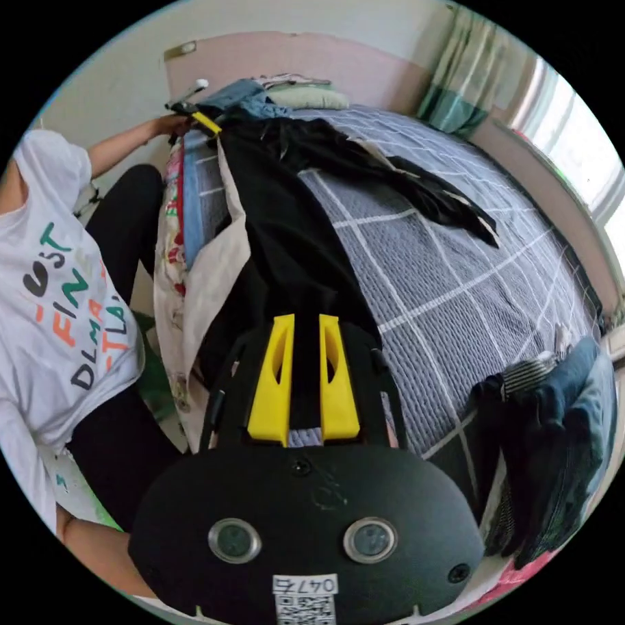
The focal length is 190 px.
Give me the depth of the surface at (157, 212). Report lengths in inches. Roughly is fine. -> Approximately 12in.
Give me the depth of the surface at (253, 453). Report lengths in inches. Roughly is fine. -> Approximately 2in.
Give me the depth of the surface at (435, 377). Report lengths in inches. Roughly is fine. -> Approximately 8in.
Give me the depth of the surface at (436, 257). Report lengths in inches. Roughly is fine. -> Approximately 11in.
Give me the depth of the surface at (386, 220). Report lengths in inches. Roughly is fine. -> Approximately 12in.
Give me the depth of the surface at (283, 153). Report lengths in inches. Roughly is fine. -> Approximately 13in.
